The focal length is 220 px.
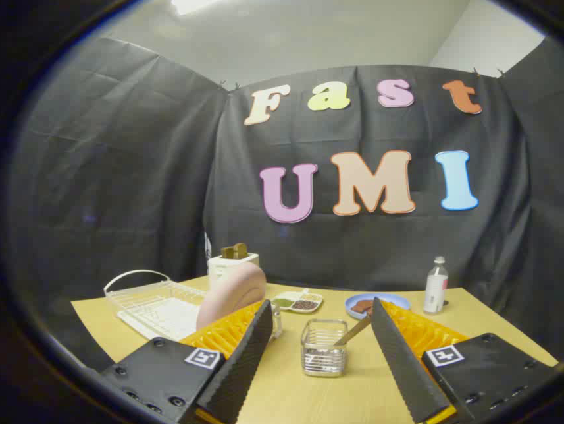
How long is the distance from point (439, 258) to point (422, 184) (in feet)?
1.461

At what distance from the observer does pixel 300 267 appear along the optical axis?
3.233 ft

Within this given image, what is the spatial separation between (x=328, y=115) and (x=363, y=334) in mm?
1089

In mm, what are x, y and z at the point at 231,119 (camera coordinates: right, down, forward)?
(-337, -652, 1207)

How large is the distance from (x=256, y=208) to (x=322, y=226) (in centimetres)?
37.3

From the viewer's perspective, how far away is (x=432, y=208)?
0.723 meters

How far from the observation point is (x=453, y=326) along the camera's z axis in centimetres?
32.8

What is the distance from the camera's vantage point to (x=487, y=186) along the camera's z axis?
57.9cm

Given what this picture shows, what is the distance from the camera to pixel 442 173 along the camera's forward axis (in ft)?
2.338

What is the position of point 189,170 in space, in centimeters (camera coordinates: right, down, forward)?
(-51.7, -25.9, 109.9)

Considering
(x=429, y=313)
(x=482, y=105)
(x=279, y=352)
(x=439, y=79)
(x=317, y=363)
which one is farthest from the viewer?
(x=439, y=79)

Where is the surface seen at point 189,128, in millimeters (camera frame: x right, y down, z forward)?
(-554, -537, 1068)

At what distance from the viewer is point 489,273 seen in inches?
20.49

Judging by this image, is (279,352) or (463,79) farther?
(463,79)

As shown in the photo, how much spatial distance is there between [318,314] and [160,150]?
108.7 centimetres

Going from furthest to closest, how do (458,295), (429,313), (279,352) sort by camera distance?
(458,295), (429,313), (279,352)

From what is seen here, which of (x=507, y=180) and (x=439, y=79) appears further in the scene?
(x=439, y=79)

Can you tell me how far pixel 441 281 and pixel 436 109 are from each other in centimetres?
91.9

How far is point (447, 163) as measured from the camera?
70.2cm

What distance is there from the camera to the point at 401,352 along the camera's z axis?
6.4 cm

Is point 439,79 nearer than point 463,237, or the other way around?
point 463,237

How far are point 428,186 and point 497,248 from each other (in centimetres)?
43.8

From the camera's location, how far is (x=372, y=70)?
0.908 m
